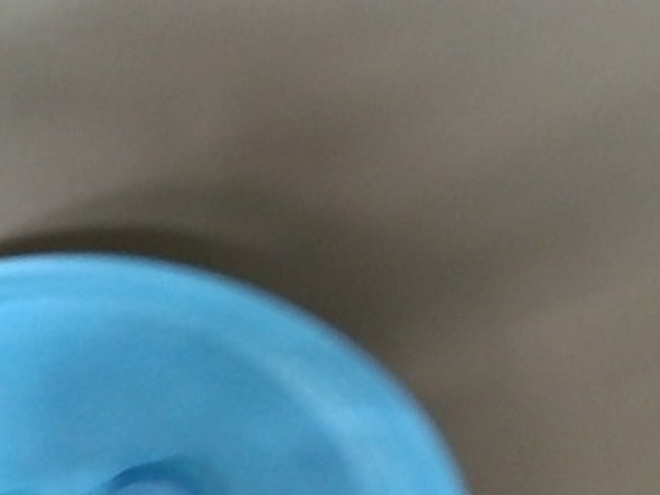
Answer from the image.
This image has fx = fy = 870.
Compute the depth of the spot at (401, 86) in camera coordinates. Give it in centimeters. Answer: 20.3
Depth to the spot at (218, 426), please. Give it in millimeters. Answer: 212
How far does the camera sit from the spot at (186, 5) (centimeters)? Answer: 18.9
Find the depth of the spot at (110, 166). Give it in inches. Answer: 7.7
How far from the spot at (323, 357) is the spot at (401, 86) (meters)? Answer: 0.064
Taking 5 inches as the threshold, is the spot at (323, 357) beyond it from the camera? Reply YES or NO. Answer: YES
